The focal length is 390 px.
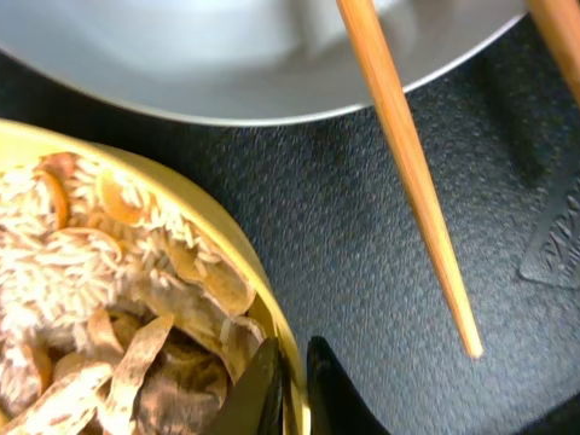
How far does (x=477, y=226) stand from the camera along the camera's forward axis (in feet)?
0.410

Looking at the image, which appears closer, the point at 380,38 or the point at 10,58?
the point at 380,38

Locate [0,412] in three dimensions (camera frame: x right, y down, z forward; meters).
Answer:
(-0.086, 0.058, 0.117)

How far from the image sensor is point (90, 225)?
0.114 meters

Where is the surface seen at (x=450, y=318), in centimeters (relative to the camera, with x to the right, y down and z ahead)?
(5.6, 3.5, 13.4)

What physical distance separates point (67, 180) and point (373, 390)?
12.3 cm

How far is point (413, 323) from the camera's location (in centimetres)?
13.4

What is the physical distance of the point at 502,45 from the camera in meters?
0.110

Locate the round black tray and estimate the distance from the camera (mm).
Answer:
(395, 320), 134 mm

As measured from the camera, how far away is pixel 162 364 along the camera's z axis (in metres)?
0.113

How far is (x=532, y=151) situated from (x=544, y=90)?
1.8 centimetres

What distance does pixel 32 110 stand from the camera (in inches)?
4.36

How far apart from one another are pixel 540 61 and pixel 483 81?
17mm

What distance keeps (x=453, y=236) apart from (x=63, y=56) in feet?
0.391

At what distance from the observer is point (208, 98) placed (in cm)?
9.8

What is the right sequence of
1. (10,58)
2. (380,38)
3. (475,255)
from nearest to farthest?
(380,38), (10,58), (475,255)

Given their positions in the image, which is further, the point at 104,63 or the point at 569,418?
the point at 569,418

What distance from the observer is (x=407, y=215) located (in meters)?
0.123
